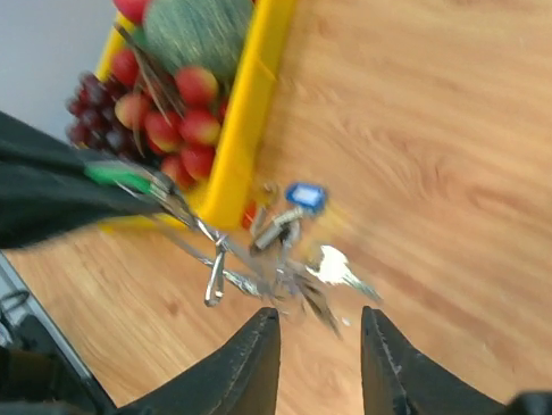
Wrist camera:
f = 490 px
> On the image's horizontal axis, does the green key at (116, 174) fall left or right of the blue-tagged key at (306, 196)?
left
> If the robot picked up the green key at (116, 174) and carried it to the blue-tagged key at (306, 196), would that object end up farther from the camera or closer to it than where it started?
farther
